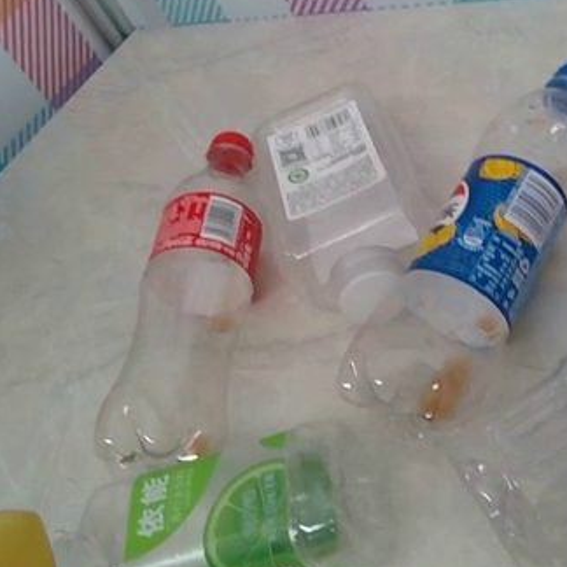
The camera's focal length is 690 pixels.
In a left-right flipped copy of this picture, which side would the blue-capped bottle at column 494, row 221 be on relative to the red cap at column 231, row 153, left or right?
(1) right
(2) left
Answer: 2
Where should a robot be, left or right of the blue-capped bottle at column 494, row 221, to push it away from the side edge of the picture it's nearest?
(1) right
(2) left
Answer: 1
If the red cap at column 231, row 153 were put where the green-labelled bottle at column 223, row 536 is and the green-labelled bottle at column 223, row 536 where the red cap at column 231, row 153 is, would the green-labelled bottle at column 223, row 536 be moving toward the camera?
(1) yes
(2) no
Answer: 2
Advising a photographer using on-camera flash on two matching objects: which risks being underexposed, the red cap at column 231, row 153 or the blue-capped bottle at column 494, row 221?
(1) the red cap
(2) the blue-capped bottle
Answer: 1
